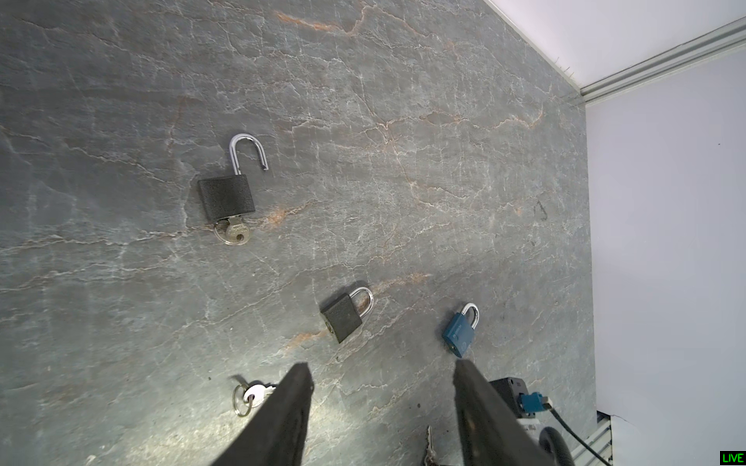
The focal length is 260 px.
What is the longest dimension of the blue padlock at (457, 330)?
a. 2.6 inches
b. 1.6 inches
a. 2.6 inches

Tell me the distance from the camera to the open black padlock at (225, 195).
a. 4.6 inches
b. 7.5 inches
b. 7.5 inches

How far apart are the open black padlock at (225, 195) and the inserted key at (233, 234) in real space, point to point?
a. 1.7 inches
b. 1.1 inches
b. 1.1 inches

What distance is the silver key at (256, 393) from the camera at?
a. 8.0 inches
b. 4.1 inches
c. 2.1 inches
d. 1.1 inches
a. 8.0 inches

